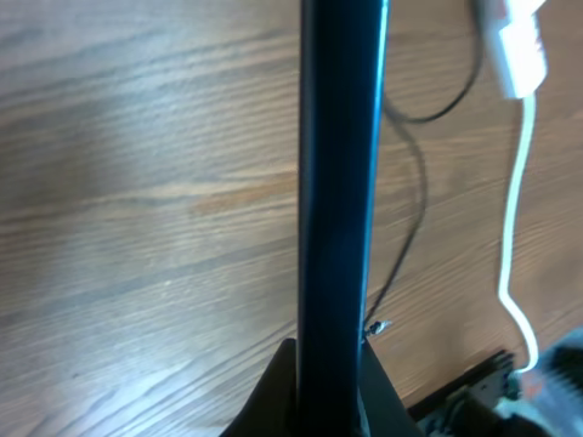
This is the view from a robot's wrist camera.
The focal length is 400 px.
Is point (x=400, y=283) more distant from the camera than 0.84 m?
No.
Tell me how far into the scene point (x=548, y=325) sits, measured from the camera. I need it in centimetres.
70.4 cm.
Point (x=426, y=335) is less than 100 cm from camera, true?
Yes.
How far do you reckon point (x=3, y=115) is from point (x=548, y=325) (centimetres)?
84.1 cm.
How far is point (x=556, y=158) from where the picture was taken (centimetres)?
61.3 cm.
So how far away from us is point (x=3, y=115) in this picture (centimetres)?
27.3 cm.
